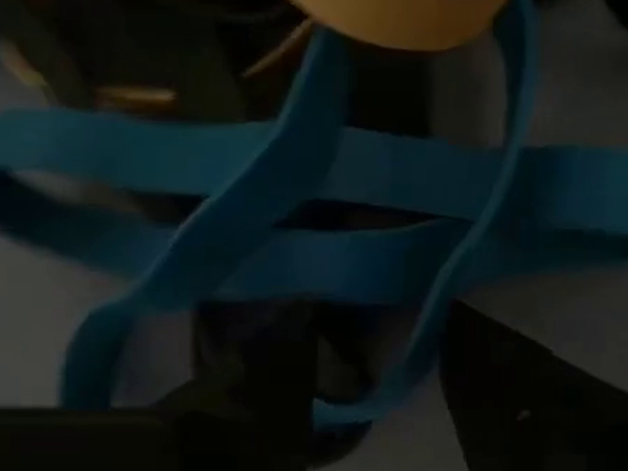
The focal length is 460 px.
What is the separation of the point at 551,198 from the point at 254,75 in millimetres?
63

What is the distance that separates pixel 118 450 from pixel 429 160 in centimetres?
7.1

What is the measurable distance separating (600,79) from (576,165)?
0.098ft

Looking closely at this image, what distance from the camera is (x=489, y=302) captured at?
106 mm

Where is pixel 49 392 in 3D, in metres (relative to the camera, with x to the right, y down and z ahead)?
(-0.076, 0.046, 0.135)

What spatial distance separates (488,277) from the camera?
94mm

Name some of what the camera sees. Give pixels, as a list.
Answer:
- tan band (399, 10)
- teal band (350, 193)

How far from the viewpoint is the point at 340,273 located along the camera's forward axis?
0.093m

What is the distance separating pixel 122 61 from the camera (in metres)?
0.099

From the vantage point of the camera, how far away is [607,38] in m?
0.095

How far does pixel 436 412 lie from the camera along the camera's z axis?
0.112 metres

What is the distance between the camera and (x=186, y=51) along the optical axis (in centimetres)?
9.4

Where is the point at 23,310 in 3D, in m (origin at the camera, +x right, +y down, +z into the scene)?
(-0.083, 0.021, 0.133)

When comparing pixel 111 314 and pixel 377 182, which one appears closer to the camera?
pixel 377 182

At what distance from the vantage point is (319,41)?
7.5cm

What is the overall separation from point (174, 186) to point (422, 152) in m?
0.048

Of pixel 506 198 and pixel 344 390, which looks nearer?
pixel 506 198
